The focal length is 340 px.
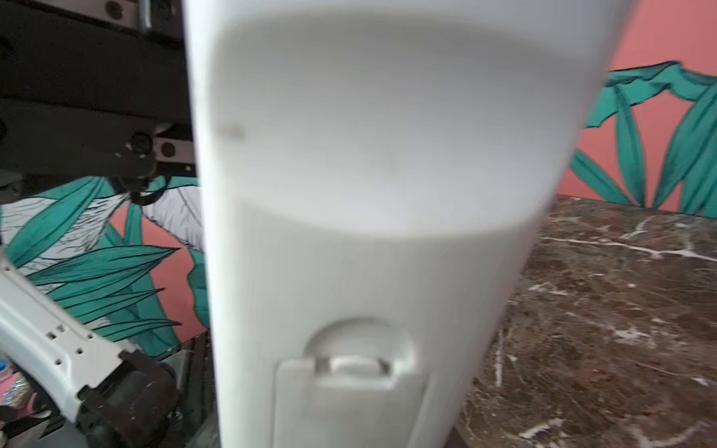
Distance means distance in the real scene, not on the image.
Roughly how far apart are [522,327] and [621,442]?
0.486ft

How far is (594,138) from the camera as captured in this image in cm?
64.4

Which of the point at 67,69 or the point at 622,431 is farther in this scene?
the point at 622,431

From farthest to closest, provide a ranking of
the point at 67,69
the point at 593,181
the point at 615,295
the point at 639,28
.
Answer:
1. the point at 593,181
2. the point at 639,28
3. the point at 615,295
4. the point at 67,69

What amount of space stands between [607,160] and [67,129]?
750mm

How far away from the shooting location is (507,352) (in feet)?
1.336

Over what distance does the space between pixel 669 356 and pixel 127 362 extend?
1.752 feet

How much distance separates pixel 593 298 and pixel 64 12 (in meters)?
0.529

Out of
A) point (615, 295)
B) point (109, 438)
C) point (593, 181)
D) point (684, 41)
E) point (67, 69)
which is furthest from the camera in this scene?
point (593, 181)

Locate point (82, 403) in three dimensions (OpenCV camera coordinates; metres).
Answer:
(-0.255, 0.155, 0.281)

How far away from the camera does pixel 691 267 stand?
0.442m

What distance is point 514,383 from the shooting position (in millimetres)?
369

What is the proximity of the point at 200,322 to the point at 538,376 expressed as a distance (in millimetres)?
592

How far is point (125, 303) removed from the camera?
601mm

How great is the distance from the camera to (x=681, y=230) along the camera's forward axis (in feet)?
1.654

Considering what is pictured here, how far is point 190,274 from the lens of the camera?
0.629 m

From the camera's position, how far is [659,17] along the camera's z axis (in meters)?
0.511

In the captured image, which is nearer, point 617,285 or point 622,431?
point 622,431

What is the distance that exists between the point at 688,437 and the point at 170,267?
699 mm

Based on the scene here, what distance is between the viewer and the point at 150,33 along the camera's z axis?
116 mm

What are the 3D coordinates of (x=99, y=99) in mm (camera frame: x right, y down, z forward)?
(-89, -40, 107)

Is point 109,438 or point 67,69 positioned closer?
point 67,69

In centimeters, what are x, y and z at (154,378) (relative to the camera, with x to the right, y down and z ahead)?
(-21.7, 15.4, 33.3)
